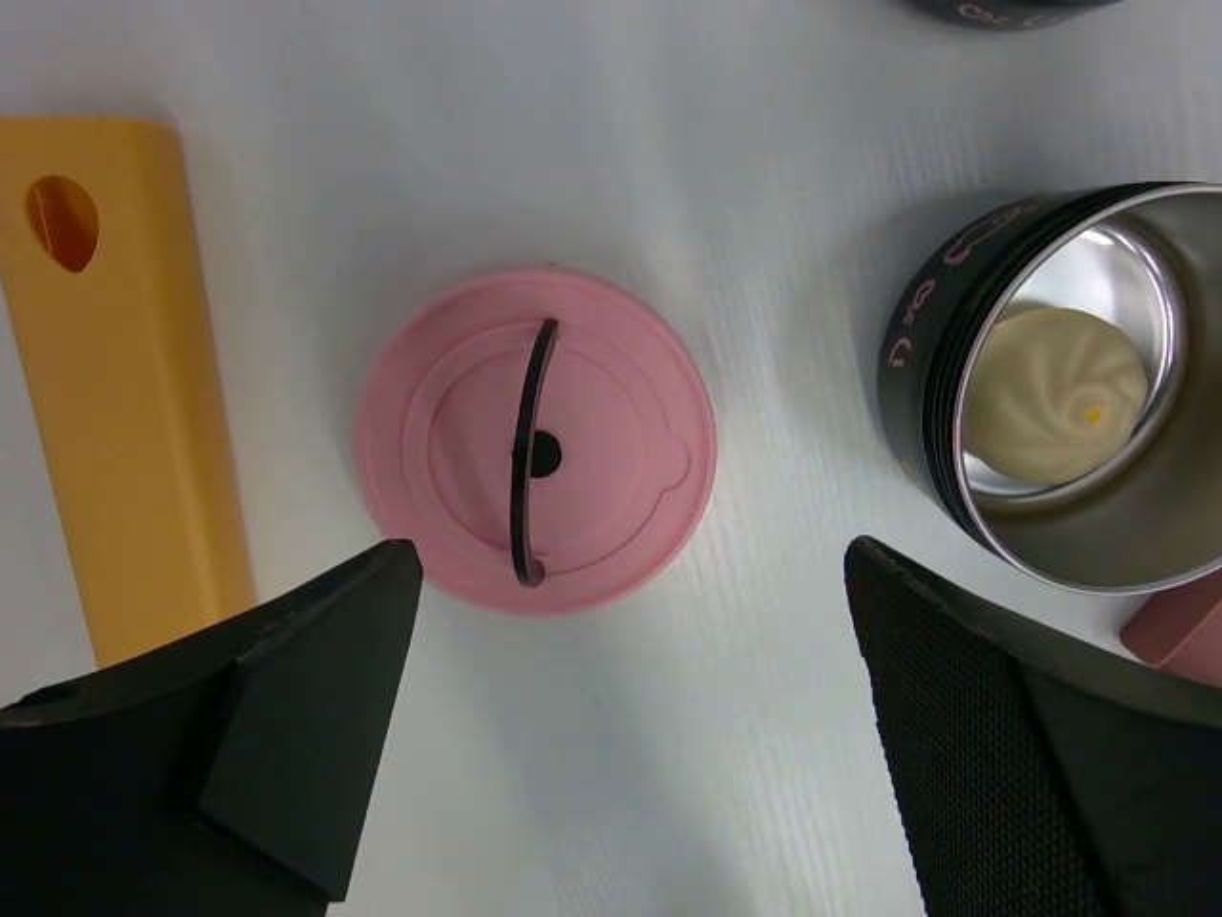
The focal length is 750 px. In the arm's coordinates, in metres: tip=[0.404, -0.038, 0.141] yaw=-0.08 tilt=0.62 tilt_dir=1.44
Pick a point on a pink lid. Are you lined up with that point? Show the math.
Pink lid: pixel (621, 449)
Spot straight below the gripper: (617, 436)
Gap right in the picture ≈ 0.001 m
Gap up in the picture ≈ -0.004 m
Picture right, in the arm's axes = (cos(yaw), sin(yaw)) = (cos(-0.08), sin(-0.08)) = (0.997, -0.080)
Picture up, in the arm's axes = (-sin(yaw), cos(yaw)) = (0.080, 0.997)
Move = gap right * picture right + gap up * picture up = 0.001 * (0.997, -0.080) + (-0.004) * (0.080, 0.997) = (0.001, -0.004) m
Goal = tip + move = (0.404, -0.038) + (0.001, -0.004) = (0.405, -0.042) m
Distance to move = sqrt(0.001^2 + (-0.004)^2) = 0.004 m
Lined up (within 0.02 m)? 0.004 < 0.02, so yes
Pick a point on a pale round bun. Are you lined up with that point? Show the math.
Pale round bun: pixel (1058, 386)
Spot straight below the gripper: (617, 436)
Gap right in the picture ≈ 0.138 m
Gap up in the picture ≈ 0.019 m
Picture right, in the arm's axes = (cos(yaw), sin(yaw)) = (cos(-0.08), sin(-0.08)) = (0.997, -0.080)
Picture up, in the arm's axes = (-sin(yaw), cos(yaw)) = (0.080, 0.997)
Move = gap right * picture right + gap up * picture up = 0.138 * (0.997, -0.080) + 0.019 * (0.080, 0.997) = (0.139, 0.008) m
Goal = tip + move = (0.404, -0.038) + (0.139, 0.008) = (0.543, -0.030) m
Distance to move = sqrt(0.139^2 + 0.008^2) = 0.139 m
Lined up (within 0.02 m)? 0.139 >= 0.02, so no
